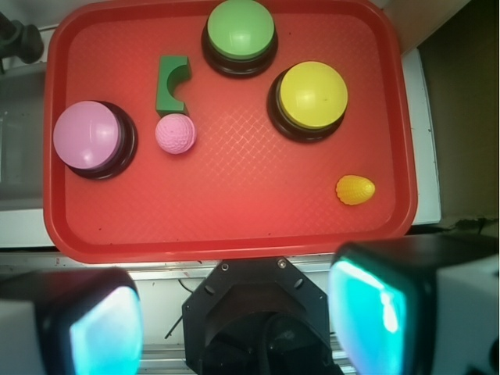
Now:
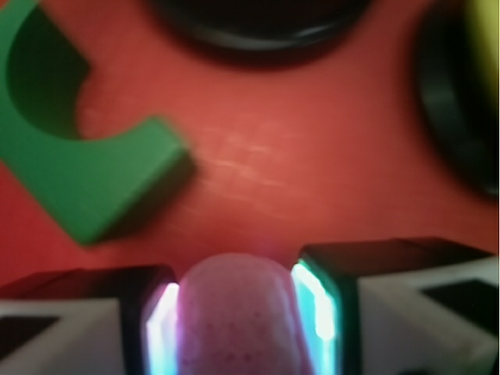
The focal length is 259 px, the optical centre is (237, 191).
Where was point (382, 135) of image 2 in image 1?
[265, 105]
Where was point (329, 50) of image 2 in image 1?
[260, 74]
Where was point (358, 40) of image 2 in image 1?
[271, 74]
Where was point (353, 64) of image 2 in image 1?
[266, 81]
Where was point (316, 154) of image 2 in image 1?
[242, 103]
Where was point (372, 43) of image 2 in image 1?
[275, 77]
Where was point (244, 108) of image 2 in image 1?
[227, 82]
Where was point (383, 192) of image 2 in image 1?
[258, 122]
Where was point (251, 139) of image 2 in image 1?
[225, 92]
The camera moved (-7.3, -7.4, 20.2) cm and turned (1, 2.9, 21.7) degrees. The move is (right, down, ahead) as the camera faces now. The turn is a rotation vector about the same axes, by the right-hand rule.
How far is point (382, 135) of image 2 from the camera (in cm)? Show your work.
Match in image 1: (265, 105)
Lens distortion: small
Without the rotation = (265, 105) rotated by (-1, -2.9, -21.7) degrees = (219, 108)
Disparity in x = 219 − 382 = -163 px
Pixels from centre = 219 − 237 = -18 px
Depth = (focal length × move right − pixels from centre × move ahead) ÷ disparity = (259 × (-7.3) − (-18) × 20.2) ÷ (-163) = (-1890.7 − (-363.6)) ÷ (-163) = -1527.1 ÷ (-163) = 9.4 cm
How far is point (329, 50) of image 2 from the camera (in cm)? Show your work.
Match in image 1: (260, 74)
Lens distortion: small
Without the rotation = (260, 74) rotated by (-1, -2.9, -21.7) degrees = (203, 81)
Disparity in x = 203 − 329 = -126 px
Pixels from centre = 203 − 237 = -34 px
Depth = (focal length × move right − pixels from centre × move ahead) ÷ disparity = (259 × (-7.3) − (-34) × 20.2) ÷ (-126) = (-1890.7 − (-686.8)) ÷ (-126) = -1203.9 ÷ (-126) = 9.6 cm
